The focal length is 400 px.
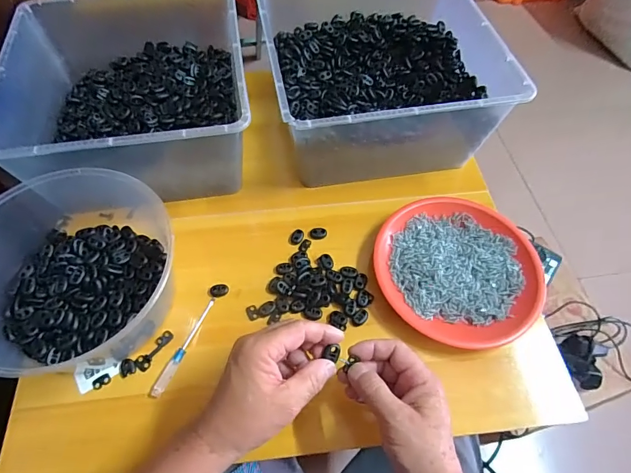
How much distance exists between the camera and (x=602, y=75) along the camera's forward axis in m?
1.743

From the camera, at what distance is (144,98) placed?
55.6 centimetres

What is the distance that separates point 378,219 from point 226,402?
1.023 ft

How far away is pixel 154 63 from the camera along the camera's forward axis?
598mm

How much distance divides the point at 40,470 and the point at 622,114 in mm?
2279

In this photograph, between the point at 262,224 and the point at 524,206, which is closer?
the point at 262,224

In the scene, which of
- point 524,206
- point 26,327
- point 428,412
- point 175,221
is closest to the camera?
point 428,412

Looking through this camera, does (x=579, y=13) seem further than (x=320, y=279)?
Yes

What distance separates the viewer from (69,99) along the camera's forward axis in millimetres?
587

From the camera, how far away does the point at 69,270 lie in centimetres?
45.4

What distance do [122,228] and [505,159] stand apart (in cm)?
115.2

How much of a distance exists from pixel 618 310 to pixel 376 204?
1.735 meters

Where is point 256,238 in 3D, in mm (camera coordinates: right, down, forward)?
(-79, 2, 524)

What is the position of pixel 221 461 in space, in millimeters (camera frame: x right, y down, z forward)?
(-72, 171, 300)

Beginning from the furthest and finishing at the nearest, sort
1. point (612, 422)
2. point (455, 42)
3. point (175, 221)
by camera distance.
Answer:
1. point (612, 422)
2. point (455, 42)
3. point (175, 221)

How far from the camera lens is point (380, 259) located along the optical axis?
1.601ft

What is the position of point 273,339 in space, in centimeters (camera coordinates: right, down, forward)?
(-3.5, 8.6, 33.1)

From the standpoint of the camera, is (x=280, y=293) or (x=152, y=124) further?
(x=152, y=124)

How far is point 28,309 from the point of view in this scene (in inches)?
16.98

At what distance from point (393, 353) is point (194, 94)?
44.6 centimetres

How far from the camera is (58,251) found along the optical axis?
0.475 meters

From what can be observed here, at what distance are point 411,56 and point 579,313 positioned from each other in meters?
0.559

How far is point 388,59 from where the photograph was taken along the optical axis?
0.631 meters
